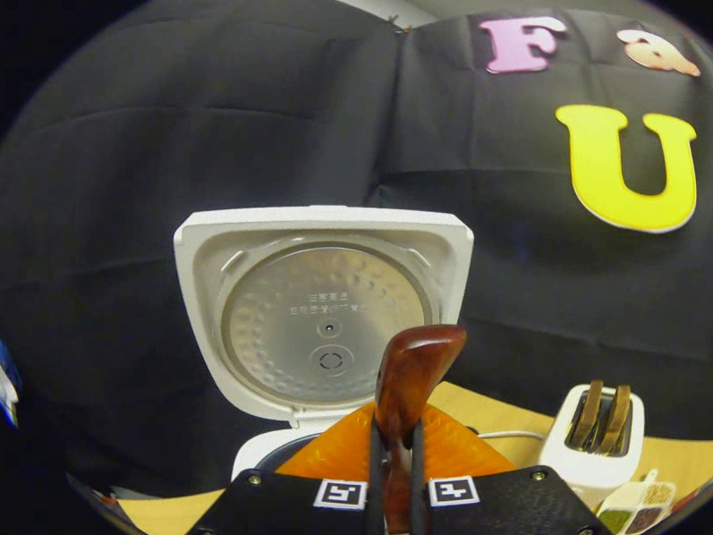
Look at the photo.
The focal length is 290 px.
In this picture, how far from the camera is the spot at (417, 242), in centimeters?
23.3 cm.
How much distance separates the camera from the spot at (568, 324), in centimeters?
48.6 cm.
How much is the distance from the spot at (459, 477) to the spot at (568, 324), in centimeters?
60.4 cm.
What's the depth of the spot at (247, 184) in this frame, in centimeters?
78.5 cm.
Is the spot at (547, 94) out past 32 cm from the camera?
Yes.
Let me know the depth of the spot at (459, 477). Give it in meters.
0.060 m.
